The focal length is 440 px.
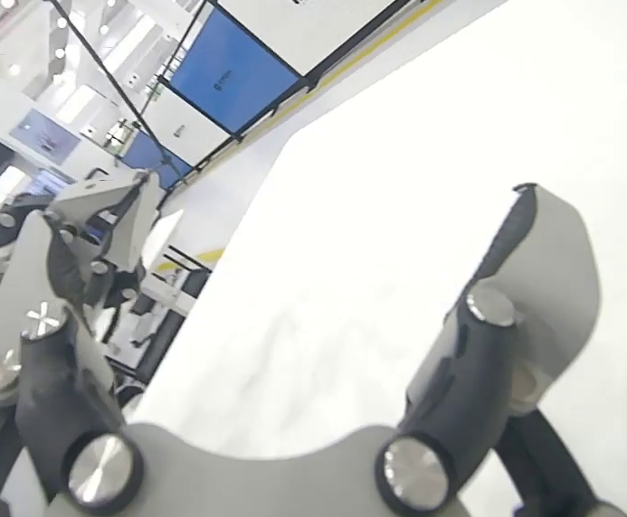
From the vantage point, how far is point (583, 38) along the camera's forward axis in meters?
0.285

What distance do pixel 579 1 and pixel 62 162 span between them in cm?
561.8

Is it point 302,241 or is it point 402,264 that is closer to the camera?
point 402,264

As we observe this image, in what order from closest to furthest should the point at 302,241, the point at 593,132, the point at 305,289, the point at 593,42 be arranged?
the point at 593,132, the point at 593,42, the point at 305,289, the point at 302,241

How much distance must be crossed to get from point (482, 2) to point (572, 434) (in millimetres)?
2023

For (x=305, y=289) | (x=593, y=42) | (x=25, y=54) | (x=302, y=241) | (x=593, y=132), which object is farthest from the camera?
(x=25, y=54)

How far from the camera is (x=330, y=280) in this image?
372 millimetres

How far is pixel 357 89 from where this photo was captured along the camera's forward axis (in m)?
2.269

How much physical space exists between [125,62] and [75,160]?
6.792 feet

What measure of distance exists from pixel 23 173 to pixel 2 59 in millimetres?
2306

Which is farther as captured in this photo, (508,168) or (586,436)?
(508,168)

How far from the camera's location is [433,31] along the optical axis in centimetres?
190.0

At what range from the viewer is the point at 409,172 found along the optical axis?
364 mm

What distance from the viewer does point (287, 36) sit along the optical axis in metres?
2.762

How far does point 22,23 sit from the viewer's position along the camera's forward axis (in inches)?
210.31

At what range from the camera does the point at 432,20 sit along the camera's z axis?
6.467 feet

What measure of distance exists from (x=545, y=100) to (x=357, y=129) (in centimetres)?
24.1

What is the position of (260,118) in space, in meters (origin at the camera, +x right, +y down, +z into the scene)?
(-0.487, -1.370, 3.708)

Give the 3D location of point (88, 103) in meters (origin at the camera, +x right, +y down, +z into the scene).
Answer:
(-3.349, -2.355, 5.480)

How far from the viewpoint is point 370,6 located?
2.370 m

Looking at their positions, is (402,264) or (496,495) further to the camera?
(402,264)

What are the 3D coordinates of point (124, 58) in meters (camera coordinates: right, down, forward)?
(-2.938, -3.184, 5.698)

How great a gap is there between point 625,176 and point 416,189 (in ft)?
0.477
